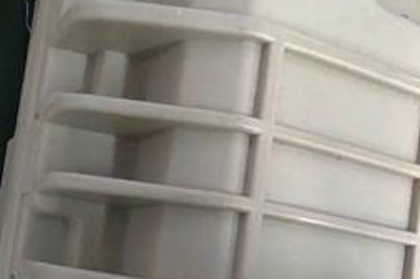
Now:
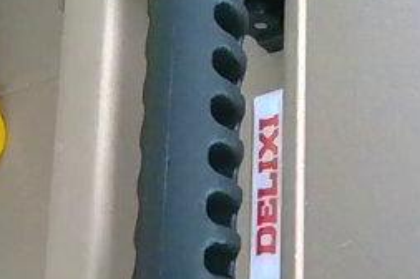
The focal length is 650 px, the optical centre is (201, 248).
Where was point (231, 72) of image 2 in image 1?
out of view
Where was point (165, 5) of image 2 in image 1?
out of view
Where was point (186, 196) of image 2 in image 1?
out of view
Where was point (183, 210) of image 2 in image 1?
out of view
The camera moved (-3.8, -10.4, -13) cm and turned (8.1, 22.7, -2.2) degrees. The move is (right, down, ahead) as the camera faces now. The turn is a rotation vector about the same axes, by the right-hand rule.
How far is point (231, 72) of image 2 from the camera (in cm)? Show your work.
Match in image 1: out of view, so can't triangulate
Depth by eye ≈ 15.0 cm
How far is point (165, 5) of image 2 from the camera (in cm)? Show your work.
Match in image 1: out of view, so can't triangulate
Depth by eye ≈ 14.7 cm
